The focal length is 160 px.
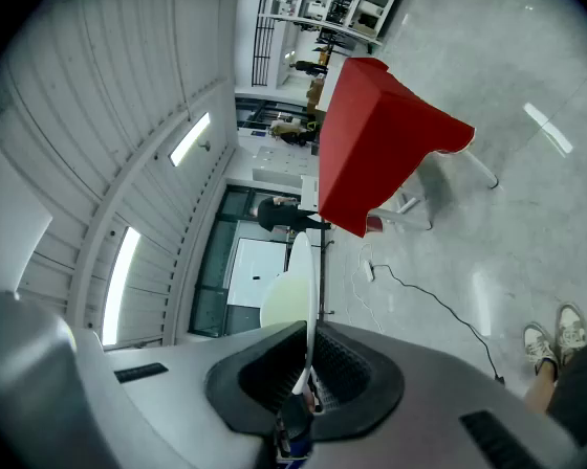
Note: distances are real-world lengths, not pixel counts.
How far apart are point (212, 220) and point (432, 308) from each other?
3531 millimetres

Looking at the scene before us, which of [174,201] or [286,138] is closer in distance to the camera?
[174,201]

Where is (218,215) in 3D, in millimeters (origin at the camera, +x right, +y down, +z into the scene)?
(-1573, -412, 3162)

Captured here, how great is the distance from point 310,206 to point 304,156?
2.725 meters

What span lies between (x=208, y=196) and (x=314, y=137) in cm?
278.9

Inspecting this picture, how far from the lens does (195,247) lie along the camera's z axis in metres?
2.582

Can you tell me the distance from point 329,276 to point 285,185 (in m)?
2.149

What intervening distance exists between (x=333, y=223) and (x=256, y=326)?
8.063ft

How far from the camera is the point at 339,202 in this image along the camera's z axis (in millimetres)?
633

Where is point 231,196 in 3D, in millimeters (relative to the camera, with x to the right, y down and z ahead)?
(-1399, -857, 3394)

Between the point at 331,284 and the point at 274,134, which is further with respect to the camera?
the point at 274,134

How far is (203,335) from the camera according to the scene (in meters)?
2.256

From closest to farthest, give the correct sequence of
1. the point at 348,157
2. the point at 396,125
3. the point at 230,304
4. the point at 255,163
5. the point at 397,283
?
1. the point at 396,125
2. the point at 348,157
3. the point at 397,283
4. the point at 230,304
5. the point at 255,163

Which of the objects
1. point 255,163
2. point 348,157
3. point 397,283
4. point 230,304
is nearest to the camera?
point 348,157

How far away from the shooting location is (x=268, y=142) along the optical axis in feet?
12.007

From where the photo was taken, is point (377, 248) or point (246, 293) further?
point (246, 293)

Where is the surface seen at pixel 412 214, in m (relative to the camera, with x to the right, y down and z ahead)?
(0.838, -0.157, 0.922)

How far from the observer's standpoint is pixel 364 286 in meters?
1.435

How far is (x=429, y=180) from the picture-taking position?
776 millimetres

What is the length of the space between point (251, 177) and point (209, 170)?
87.2cm

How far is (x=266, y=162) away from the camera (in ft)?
10.169

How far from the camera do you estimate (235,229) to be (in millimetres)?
3118

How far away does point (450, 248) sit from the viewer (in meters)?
0.609
